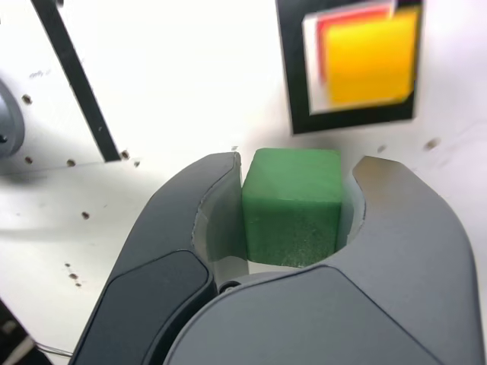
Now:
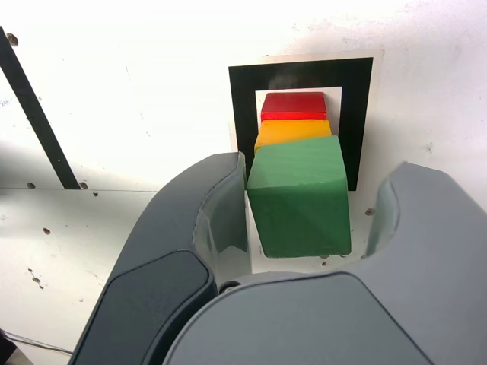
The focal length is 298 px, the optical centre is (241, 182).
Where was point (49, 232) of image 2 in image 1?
[88, 216]
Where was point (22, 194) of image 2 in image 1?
[61, 174]
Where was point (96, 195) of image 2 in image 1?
[137, 164]
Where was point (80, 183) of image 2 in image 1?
[121, 153]
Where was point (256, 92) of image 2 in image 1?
[306, 19]
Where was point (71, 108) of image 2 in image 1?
[113, 67]
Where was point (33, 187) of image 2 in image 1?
[73, 164]
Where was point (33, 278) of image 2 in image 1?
[70, 274]
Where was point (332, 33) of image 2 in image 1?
out of view
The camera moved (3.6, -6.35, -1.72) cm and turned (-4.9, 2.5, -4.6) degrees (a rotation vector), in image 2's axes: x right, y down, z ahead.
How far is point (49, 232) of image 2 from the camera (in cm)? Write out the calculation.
In image 1: (88, 216)
Lens distortion: small
Corrected for the turn = (88, 216) rotated by (4.9, -2.5, 4.6) degrees = (71, 178)
Disparity in y = 178 - 232 = -54 px
Pixels from centre = 178 - 182 = -4 px
Depth = (focal length · move down - pixels from centre · move ahead) / disparity = (298 · (-6.35) - (-4) · (-1.72)) / (-54) = (-1892.3 - 6.88) / (-54) = -1899.18 / (-54) = 35.2 cm
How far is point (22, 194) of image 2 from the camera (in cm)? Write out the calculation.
In image 1: (61, 174)
Lens distortion: small
Corrected for the turn = (61, 174) rotated by (4.9, -2.5, 4.6) degrees = (44, 132)
Disparity in y = 132 - 194 = -62 px
Pixels from centre = 132 - 182 = -50 px
Depth = (focal length · move down - pixels from centre · move ahead) / disparity = (298 · (-6.35) - (-50) · (-1.72)) / (-62) = (-1892.3 - 86) / (-62) = -1978.3 / (-62) = 31.9 cm
